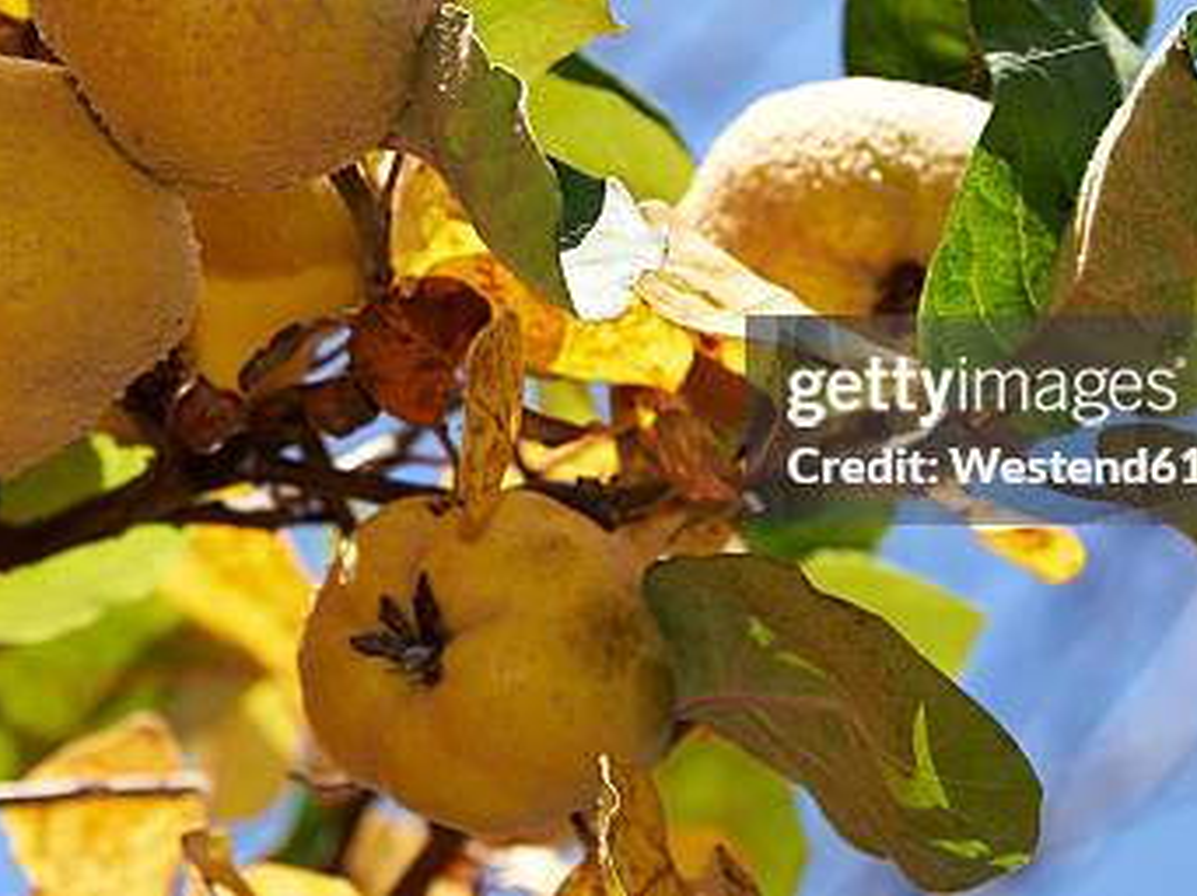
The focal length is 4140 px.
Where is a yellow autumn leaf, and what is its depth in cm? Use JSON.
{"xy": [540, 323], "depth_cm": 79.5}
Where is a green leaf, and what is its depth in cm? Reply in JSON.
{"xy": [1023, 127], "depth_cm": 71.8}
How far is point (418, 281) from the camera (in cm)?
77.3
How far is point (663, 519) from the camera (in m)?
0.80
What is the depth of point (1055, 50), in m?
0.73
